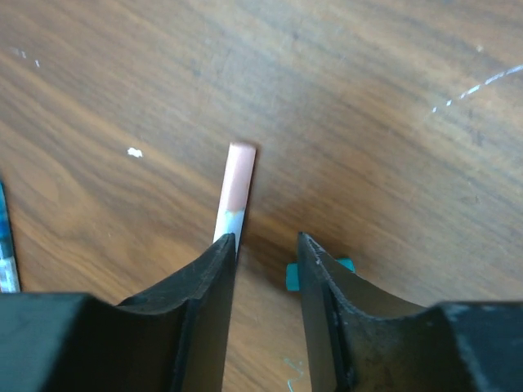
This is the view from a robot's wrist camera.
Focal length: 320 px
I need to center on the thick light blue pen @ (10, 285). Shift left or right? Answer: Going by the photo, left.
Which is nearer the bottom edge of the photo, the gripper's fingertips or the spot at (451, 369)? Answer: The spot at (451, 369) is nearer the bottom of the photo than the gripper's fingertips.
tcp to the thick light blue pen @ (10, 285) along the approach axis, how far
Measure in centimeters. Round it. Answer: Roughly 1 cm.
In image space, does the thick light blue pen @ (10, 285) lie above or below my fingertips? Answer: In the image, the thick light blue pen @ (10, 285) is below the fingertips.
